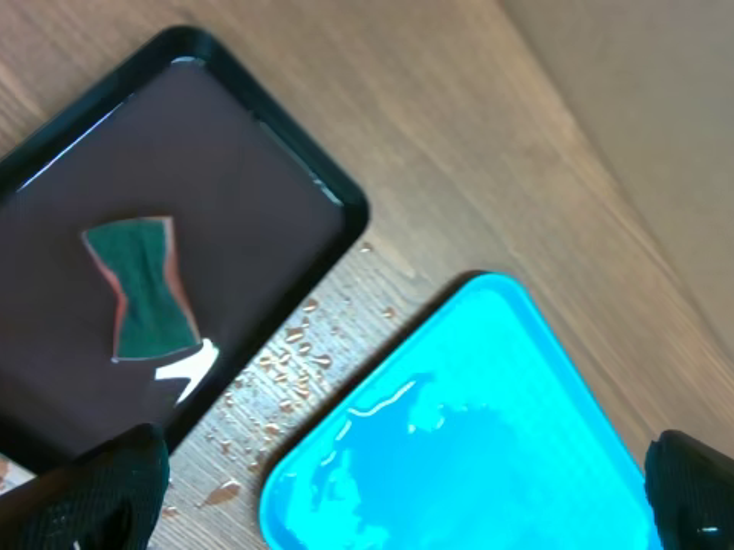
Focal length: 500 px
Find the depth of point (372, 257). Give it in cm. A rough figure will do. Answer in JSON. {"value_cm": 43}
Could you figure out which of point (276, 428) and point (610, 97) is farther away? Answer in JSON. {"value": "point (610, 97)"}
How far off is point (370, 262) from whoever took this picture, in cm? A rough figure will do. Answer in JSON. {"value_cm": 43}
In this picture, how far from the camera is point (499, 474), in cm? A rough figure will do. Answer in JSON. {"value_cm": 47}
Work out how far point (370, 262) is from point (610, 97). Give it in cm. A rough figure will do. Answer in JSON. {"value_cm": 30}
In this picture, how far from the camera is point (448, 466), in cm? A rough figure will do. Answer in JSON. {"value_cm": 45}
